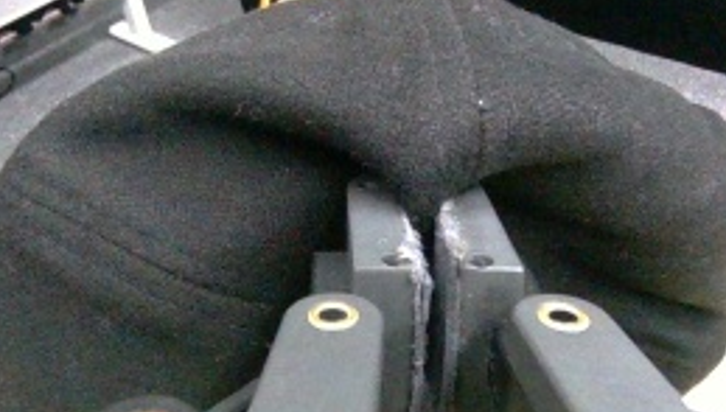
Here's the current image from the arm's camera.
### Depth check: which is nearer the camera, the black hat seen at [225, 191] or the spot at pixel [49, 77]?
the black hat seen at [225, 191]

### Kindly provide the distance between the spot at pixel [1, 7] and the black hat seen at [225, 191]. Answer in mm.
1804 millimetres

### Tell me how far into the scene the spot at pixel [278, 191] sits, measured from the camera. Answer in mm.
104 millimetres

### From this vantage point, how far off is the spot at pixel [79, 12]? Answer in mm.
2093 millimetres

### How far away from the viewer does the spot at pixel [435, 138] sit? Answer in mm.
91 millimetres

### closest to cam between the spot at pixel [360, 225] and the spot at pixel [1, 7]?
the spot at pixel [360, 225]

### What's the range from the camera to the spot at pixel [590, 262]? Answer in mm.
130 millimetres

